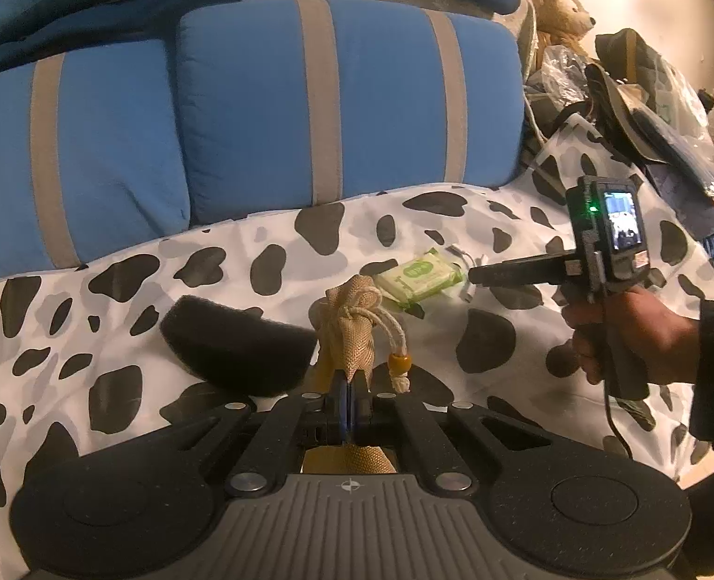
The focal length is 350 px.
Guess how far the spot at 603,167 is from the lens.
Seen from the camera, the spot at 603,167 lies at a depth of 49 cm.
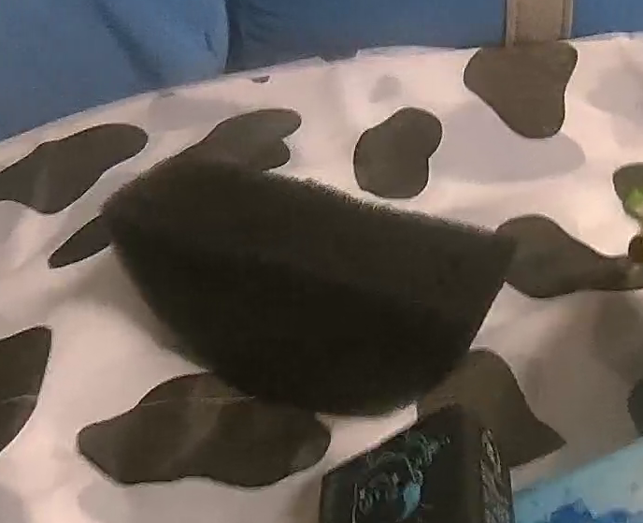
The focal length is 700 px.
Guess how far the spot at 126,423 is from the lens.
Seen from the camera, the spot at 126,423 lies at a depth of 23 cm.
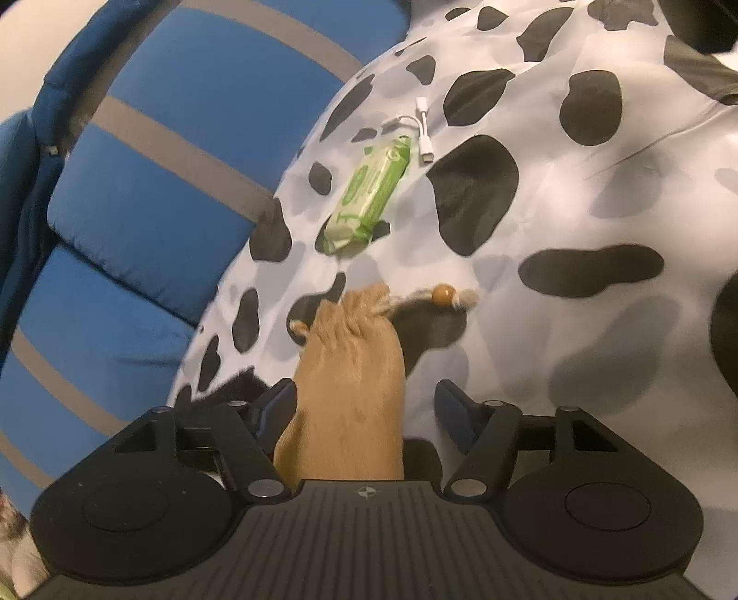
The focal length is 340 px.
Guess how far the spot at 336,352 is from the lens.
Seen from the camera, the spot at 336,352 lies at a depth of 18 cm.
